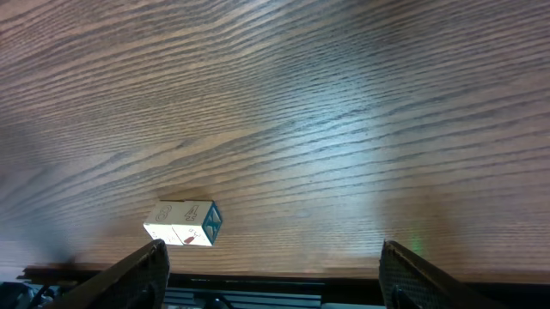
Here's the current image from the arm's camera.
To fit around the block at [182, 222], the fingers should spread 40mm.
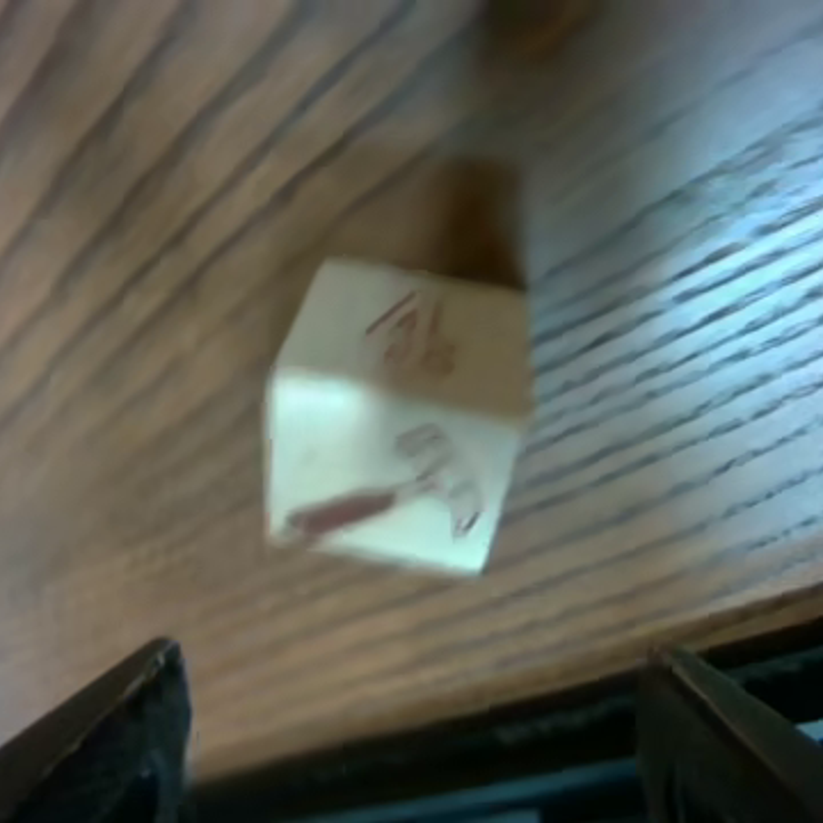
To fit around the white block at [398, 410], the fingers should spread 31mm.
